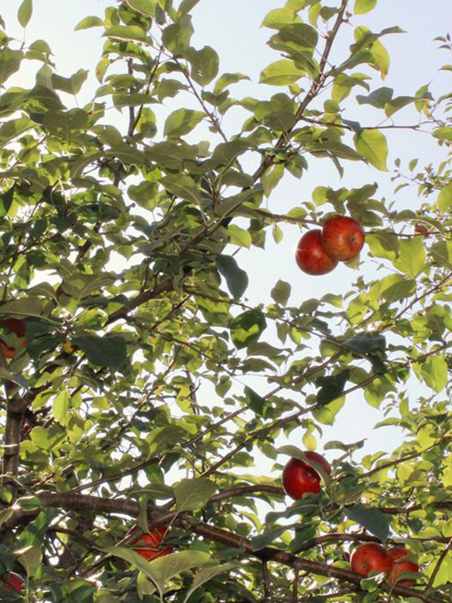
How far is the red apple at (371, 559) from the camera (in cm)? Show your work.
Edges: (349, 561), (393, 561)
True size: about 14.2 cm
Size in pixels = 393 - 349 = 44 px
Focal length: about 690 px
Distance from the camera = focal length * true size / size in pixels = 690 * 14.2 / 44 = 222.7 cm
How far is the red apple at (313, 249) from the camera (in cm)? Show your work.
Edges: (305, 232), (326, 274)
True size: about 16.2 cm
Size in pixels = sqrt((326 - 305)^2 + (274 - 232)^2) = 47 px
Distance from the camera = focal length * true size / size in pixels = 690 * 16.2 / 47 = 237.8 cm
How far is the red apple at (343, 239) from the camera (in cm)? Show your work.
Edges: (344, 215), (344, 263)
True size: about 14.5 cm
Size in pixels = 263 - 215 = 48 px
Distance from the camera = focal length * true size / size in pixels = 690 * 14.5 / 48 = 208.4 cm
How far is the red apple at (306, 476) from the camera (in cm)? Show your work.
Edges: (282, 472), (331, 472)
True size: about 16.5 cm
Size in pixels = 331 - 282 = 49 px
Distance from the camera = focal length * true size / size in pixels = 690 * 16.5 / 49 = 232.3 cm
